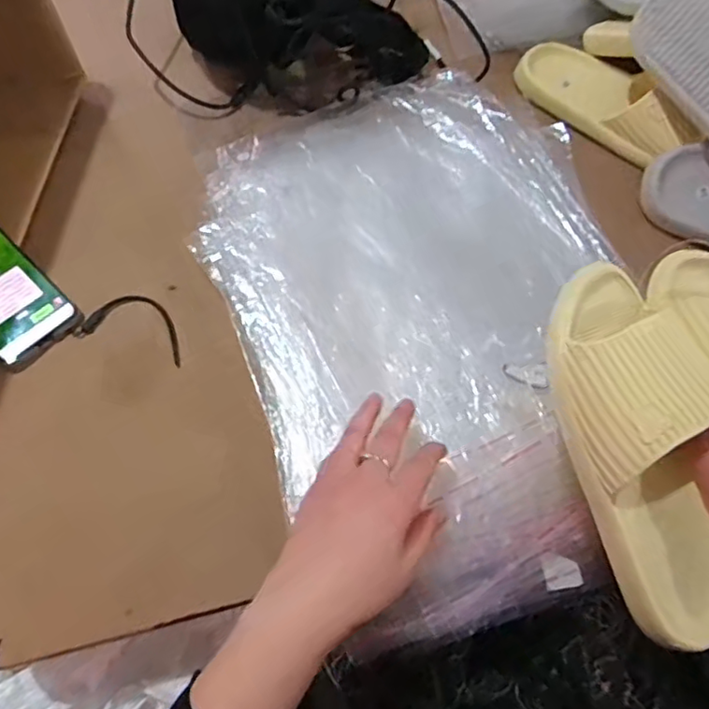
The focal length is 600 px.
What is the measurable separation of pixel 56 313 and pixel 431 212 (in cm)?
36.3

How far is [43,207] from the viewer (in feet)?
1.886

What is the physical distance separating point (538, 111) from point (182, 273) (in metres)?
0.444

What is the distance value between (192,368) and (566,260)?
362 mm

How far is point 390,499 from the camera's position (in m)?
0.376

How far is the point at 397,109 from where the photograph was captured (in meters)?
0.634

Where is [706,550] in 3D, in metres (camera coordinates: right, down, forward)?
(0.243, 0.135, 0.419)

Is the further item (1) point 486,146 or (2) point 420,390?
(1) point 486,146

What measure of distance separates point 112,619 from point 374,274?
35.3cm

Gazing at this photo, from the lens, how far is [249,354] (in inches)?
20.08

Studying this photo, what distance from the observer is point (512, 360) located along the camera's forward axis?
0.520 meters

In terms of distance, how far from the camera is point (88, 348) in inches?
20.60

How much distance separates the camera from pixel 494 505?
0.473m

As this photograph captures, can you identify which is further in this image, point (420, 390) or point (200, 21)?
point (200, 21)

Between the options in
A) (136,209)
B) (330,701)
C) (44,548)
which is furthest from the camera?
(136,209)

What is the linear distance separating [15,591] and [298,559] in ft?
0.773

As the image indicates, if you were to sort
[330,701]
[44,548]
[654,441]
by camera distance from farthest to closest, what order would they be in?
[330,701], [44,548], [654,441]

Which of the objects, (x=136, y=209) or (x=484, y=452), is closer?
(x=484, y=452)

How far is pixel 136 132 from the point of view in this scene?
2.051ft

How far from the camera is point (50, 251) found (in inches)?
21.88

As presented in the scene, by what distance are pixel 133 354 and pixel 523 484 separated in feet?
1.142

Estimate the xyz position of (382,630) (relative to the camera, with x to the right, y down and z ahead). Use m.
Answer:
(0.019, 0.197, 0.429)

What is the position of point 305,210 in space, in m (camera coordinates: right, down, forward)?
(-0.048, -0.139, 0.576)
